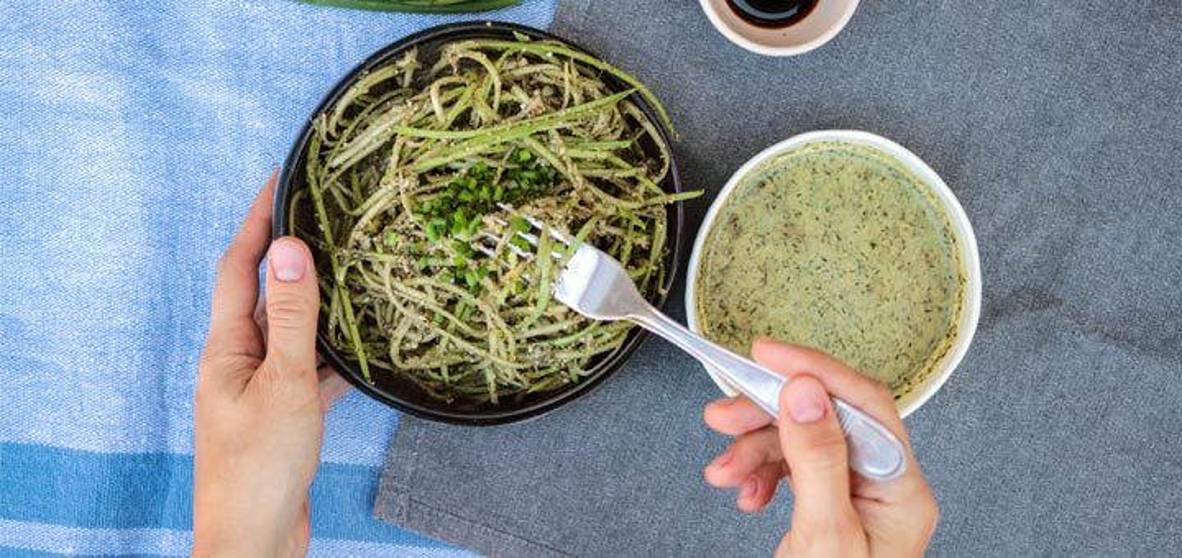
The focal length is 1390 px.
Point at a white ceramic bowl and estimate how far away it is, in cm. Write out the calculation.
Location: (951, 212)
Opposite edges: (728, 182), (977, 304)
Size in the image = √((977 - 728)² + (304 - 182)²) = 277 px
Physical size ≈ 12.5 cm
Depth = focal length × physical size / size in the image = 1390 × 12.5 / 277 = 62.7 cm
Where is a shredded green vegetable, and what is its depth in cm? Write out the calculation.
Location: (455, 201)
Opposite edges: (343, 352), (623, 73)
Size in the image = √((623 - 343)² + (352 - 73)²) = 395 px
Physical size ≈ 16.5 cm
Depth = focal length × physical size / size in the image = 1390 × 16.5 / 395 = 58.1 cm
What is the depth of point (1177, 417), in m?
0.682
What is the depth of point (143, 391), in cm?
68.4
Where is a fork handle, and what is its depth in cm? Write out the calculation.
Location: (765, 393)
Opposite edges: (637, 314), (903, 465)
Size in the image = √((903 - 637)² + (465 - 314)²) = 306 px
Physical size ≈ 11.9 cm
Depth = focal length × physical size / size in the image = 1390 × 11.9 / 306 = 54.1 cm
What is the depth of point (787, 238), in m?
0.642
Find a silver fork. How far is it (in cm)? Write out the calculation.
Location: (757, 383)
Opposite edges: (508, 228), (905, 468)
Size in the image = √((905 - 508)² + (468 - 228)²) = 464 px
Physical size ≈ 18.7 cm
Depth = focal length × physical size / size in the image = 1390 × 18.7 / 464 = 56.0 cm
